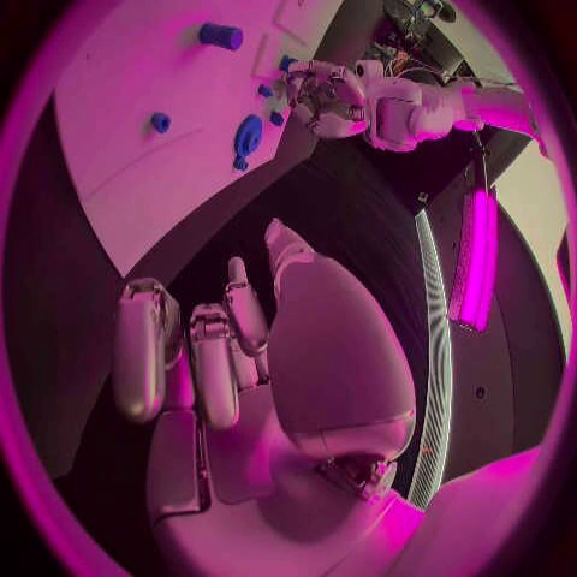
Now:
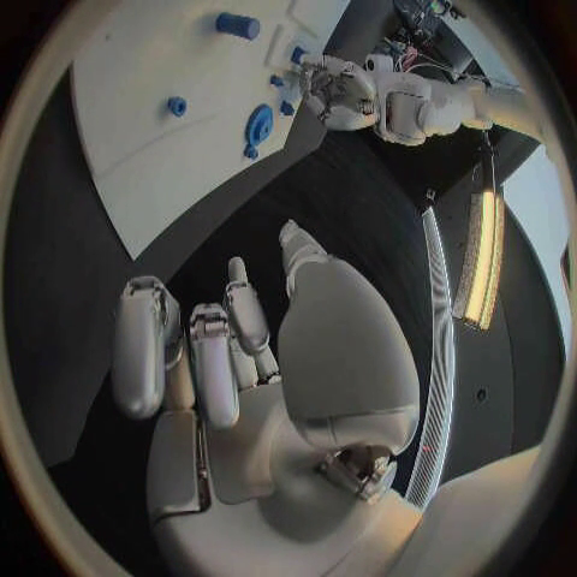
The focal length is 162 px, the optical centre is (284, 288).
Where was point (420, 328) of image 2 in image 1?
[416, 331]
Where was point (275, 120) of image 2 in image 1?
[265, 131]
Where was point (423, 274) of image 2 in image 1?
[418, 276]
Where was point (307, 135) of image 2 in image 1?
[297, 144]
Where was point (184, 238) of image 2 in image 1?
[175, 252]
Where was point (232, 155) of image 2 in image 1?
[221, 167]
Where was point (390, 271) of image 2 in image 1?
[384, 275]
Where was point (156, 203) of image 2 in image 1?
[145, 219]
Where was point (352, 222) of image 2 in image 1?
[345, 229]
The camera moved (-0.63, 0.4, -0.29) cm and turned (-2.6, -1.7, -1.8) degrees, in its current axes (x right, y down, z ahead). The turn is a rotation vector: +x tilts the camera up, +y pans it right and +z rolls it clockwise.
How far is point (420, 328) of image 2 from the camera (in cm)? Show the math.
Same point in image 1: (416, 331)
Lens distortion: too large to triangulate
Estimated depth: about 117.7 cm
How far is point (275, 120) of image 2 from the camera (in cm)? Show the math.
Same point in image 1: (265, 131)
Lens distortion: small
Corrected for the turn = (265, 131) rotated by (2.6, 1.7, 1.8) degrees = (274, 116)
Shift in y = 116 - 120 = -4 px, too small to triangulate
Estimated depth: about 26.0 cm
